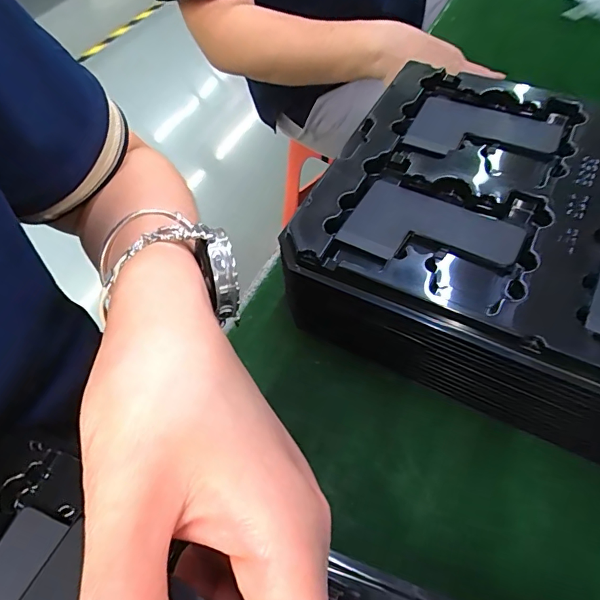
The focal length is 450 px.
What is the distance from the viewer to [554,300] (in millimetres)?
225

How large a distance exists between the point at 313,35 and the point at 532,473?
0.463 m

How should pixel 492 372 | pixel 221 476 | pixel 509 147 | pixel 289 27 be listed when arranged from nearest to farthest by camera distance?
pixel 221 476 < pixel 492 372 < pixel 509 147 < pixel 289 27

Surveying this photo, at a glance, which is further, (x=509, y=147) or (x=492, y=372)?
(x=509, y=147)

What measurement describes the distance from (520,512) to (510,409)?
55mm

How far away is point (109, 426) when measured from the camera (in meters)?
0.117

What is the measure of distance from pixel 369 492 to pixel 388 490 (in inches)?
0.43

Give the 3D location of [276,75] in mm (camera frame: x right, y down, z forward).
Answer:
(-28, -268, 534)

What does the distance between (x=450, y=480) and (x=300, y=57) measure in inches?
18.01

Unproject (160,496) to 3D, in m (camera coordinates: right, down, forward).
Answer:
(-0.034, 0.048, 0.110)

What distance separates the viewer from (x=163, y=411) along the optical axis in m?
0.121

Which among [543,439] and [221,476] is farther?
[543,439]

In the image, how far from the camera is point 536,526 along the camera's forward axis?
0.241m

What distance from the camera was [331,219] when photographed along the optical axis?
265 mm

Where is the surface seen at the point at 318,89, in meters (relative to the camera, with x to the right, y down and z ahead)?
(0.030, -0.343, 0.730)

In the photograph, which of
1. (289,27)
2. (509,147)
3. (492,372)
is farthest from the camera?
(289,27)

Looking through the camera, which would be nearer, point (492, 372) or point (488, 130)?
point (492, 372)

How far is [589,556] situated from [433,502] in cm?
8.1

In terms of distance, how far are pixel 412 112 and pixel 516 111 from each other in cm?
7.3

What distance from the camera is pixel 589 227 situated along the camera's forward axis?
0.820ft

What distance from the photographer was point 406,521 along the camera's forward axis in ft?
0.813

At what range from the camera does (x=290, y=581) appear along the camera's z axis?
0.108m

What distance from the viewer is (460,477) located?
255 millimetres
